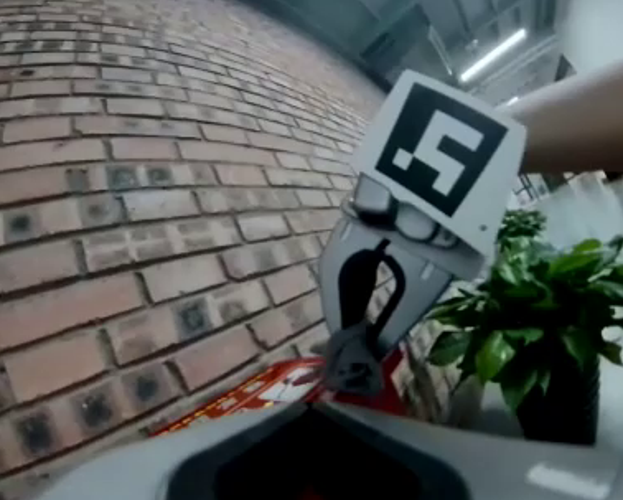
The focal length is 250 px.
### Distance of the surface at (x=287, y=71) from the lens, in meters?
Its depth is about 0.95 meters.

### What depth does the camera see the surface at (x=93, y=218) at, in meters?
0.26 meters from the camera.

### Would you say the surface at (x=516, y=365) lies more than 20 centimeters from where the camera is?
yes

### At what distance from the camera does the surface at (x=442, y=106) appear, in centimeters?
The depth is 10 centimeters.

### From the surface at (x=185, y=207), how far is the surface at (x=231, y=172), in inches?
I'd say 5 inches.

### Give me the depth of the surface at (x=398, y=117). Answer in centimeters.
I'd estimate 12 centimeters.

